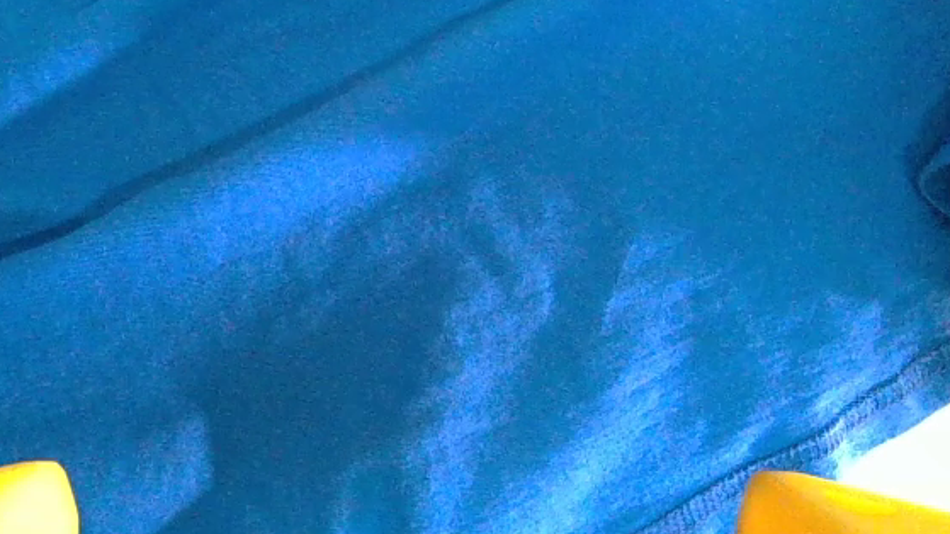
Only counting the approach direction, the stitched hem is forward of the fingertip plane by 3.9in.
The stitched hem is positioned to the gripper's right.
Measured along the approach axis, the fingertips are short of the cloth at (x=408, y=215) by 4.2in.
